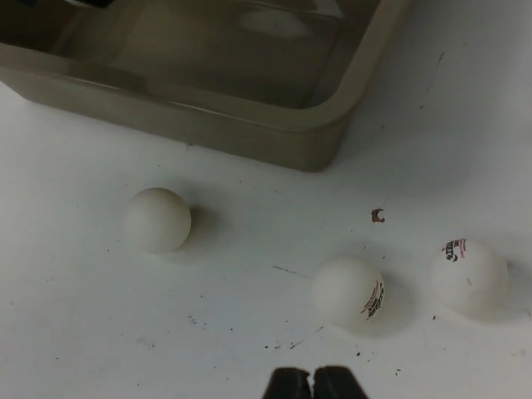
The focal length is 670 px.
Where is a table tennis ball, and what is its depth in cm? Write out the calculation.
Position in the image: (157, 215)
Edge pixels: (133, 196), (181, 244)
Span in pixels = sqrt((181 - 133)^2 + (244 - 196)^2) = 68 px
Physical span: about 3.9 cm
Distance from the camera = focal length * physical span / span in pixels = 670 * 3.9 / 68 = 38.4 cm
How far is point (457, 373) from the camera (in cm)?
35.0
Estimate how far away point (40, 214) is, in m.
0.438
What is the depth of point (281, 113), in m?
0.333
